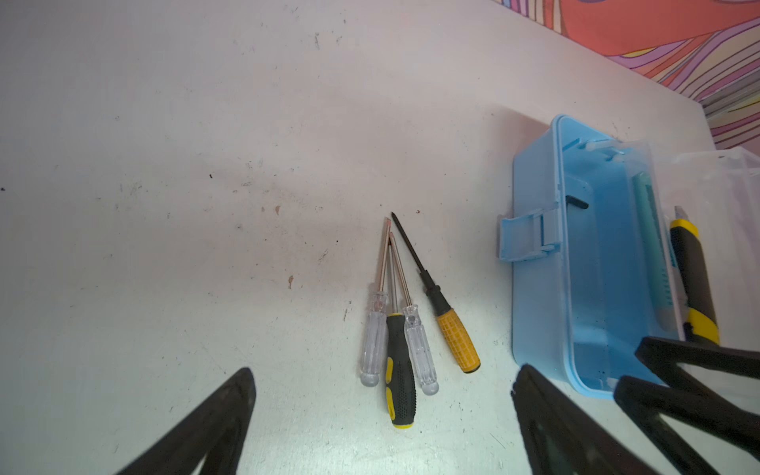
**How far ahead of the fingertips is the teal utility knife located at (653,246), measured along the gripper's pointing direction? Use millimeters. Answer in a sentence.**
I'd say 167 mm.

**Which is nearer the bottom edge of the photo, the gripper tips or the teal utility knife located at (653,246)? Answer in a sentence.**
The gripper tips are closer to the bottom edge than the teal utility knife located at (653,246).

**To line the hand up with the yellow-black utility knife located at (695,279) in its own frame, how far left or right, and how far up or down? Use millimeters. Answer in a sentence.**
You'd move 315 mm right and 69 mm down.

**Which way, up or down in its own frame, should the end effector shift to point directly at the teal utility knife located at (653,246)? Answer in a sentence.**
The gripper should go down.

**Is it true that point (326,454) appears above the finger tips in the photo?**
No.

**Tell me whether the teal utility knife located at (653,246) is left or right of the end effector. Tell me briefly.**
Hmm, right.

